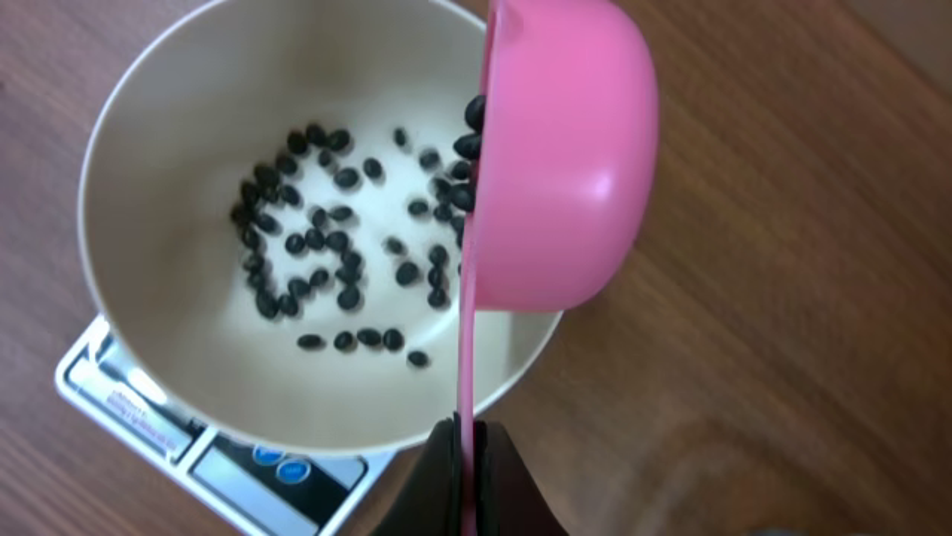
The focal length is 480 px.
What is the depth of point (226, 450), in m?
0.227
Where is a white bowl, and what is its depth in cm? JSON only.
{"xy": [262, 67], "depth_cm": 18.9}
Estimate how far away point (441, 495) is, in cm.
6.4
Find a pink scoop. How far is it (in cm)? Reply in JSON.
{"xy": [570, 87], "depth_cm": 9.1}
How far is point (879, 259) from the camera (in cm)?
30.7
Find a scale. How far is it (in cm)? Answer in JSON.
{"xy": [283, 493], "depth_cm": 22.8}
